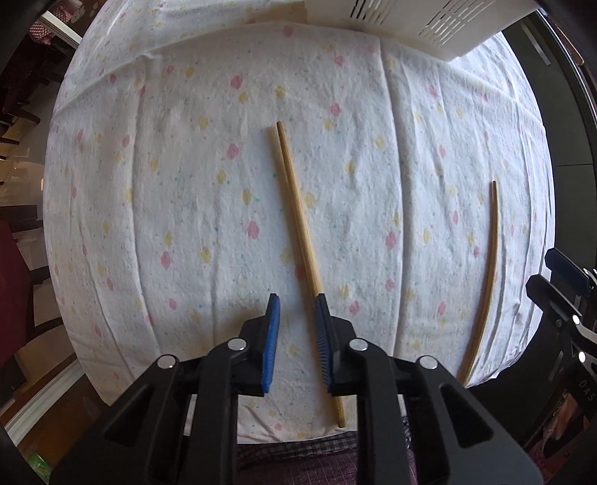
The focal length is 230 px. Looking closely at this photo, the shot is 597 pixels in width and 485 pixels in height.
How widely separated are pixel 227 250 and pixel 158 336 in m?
0.09

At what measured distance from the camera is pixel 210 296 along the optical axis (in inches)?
5.31

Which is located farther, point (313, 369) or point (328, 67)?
point (313, 369)

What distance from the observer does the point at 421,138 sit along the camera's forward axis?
0.13 m

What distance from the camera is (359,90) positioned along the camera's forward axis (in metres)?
0.12

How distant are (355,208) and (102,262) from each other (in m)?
0.18

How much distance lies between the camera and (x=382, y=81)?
0.12 meters

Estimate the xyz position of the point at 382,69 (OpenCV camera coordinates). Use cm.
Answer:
(6.2, -12.6, 11.9)

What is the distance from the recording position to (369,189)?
13.2cm

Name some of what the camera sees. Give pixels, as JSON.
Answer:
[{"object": "white slotted utensil basket", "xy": [417, 26]}]

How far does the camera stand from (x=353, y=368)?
0.229 ft

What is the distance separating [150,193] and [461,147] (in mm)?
226

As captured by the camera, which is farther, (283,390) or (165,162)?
(283,390)

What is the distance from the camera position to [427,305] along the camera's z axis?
14.7 centimetres

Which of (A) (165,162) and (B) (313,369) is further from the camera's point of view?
(B) (313,369)

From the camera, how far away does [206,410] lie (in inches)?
1.80

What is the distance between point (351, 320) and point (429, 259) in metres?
0.07

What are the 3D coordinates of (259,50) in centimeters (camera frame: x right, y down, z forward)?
(-2.5, -13.3, 11.4)
